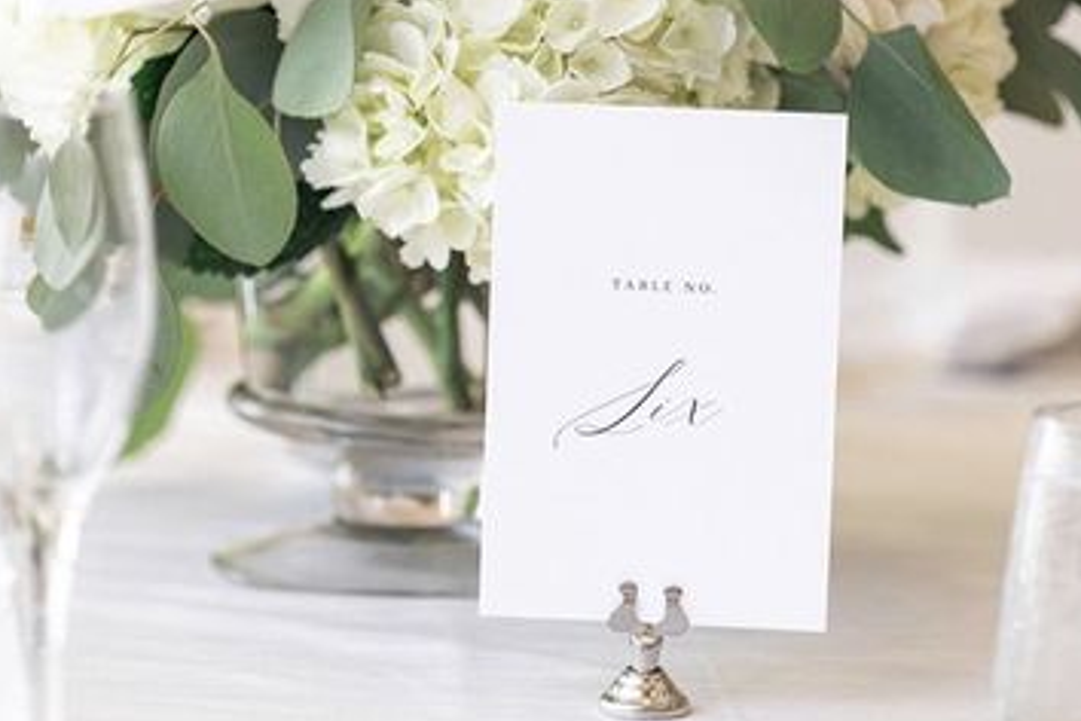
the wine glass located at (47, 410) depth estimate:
1.13 m
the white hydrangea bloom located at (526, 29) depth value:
1.34 m
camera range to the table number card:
1.31 m
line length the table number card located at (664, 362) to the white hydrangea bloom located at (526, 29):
0.11 m
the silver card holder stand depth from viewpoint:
1.34 m
